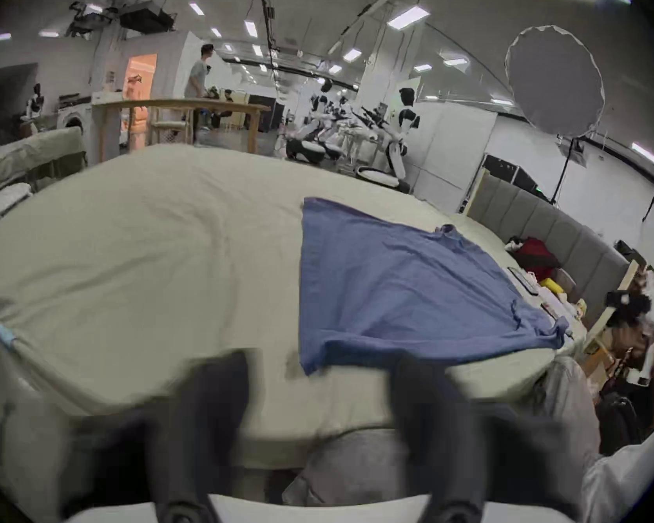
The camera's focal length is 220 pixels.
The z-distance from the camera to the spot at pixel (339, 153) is 460.4cm.
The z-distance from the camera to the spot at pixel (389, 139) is 238.2cm.
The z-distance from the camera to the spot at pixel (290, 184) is 71.2cm.
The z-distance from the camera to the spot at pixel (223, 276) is 27.1cm.
